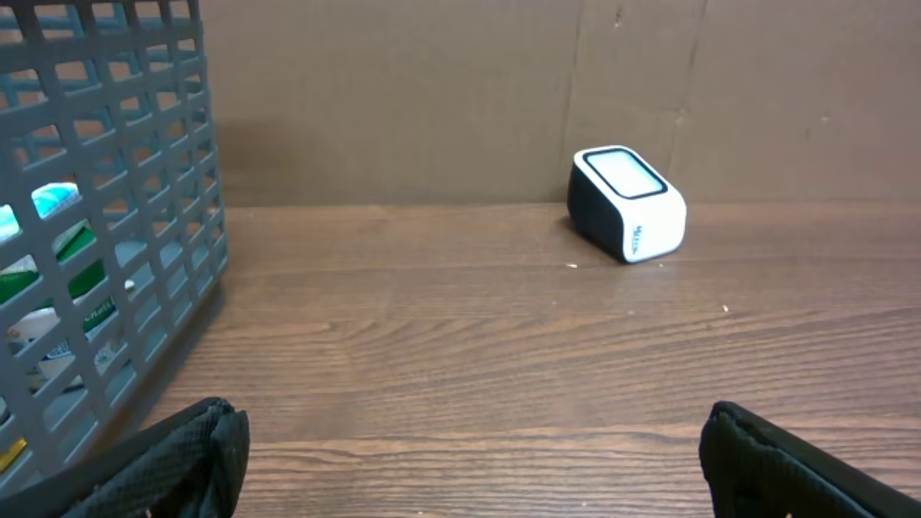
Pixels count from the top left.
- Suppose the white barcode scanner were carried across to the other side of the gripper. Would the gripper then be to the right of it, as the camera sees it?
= yes
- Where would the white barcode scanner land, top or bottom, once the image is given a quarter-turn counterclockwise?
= top
